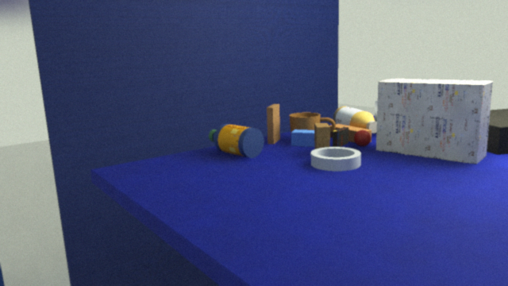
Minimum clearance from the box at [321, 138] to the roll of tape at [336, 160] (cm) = 1.8
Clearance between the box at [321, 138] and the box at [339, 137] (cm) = 3.1
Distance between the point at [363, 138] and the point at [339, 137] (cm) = 5.6
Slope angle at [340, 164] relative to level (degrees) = 90
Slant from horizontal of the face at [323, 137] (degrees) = 90
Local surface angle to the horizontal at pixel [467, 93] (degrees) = 90
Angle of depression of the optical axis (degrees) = 13
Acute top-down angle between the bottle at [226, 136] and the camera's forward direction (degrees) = 45
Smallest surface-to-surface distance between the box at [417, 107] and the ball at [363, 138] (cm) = 2.3
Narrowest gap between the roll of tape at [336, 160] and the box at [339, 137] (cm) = 8.6
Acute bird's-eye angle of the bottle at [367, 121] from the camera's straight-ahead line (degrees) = 15
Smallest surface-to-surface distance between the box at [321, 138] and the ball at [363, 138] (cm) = 7.4
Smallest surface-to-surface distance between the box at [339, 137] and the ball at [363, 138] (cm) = 2.2
